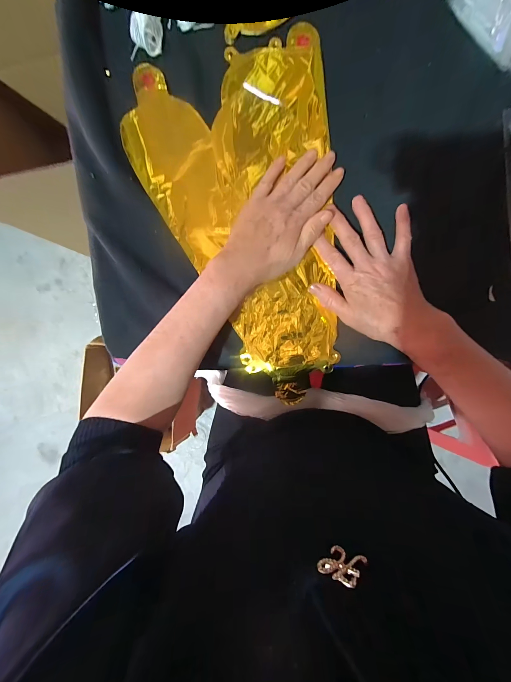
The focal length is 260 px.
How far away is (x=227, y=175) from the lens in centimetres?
33.6

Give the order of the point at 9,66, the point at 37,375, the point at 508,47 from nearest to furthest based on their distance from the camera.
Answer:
the point at 508,47 → the point at 9,66 → the point at 37,375

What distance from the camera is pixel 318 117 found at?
324 millimetres

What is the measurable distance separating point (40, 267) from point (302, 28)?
1.230 metres

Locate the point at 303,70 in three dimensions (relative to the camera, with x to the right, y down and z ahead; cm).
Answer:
(5.8, -32.7, 32.0)

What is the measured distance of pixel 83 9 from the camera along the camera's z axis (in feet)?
1.039

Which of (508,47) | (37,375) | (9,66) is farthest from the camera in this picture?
(37,375)

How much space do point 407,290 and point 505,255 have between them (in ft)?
0.407

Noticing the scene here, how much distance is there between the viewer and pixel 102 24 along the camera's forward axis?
329mm

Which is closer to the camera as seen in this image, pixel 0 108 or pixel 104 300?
pixel 104 300

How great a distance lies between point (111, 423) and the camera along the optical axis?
0.245 m

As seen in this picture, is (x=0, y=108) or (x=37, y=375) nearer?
(x=0, y=108)

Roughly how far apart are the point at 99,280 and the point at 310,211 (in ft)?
0.939

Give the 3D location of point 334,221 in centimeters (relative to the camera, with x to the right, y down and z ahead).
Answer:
(9.6, -14.6, 32.3)

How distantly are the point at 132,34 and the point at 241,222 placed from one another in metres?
0.257

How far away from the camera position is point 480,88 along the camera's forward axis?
1.014 feet

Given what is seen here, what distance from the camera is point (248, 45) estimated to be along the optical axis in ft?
1.052

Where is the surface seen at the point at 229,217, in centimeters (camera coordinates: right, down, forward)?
(-3.3, -15.9, 34.2)

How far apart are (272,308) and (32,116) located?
1.071 m

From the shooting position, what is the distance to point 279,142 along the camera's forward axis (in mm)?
331

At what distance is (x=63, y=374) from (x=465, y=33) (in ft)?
4.619

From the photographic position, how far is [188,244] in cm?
34.3

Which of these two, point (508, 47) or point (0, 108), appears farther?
point (0, 108)
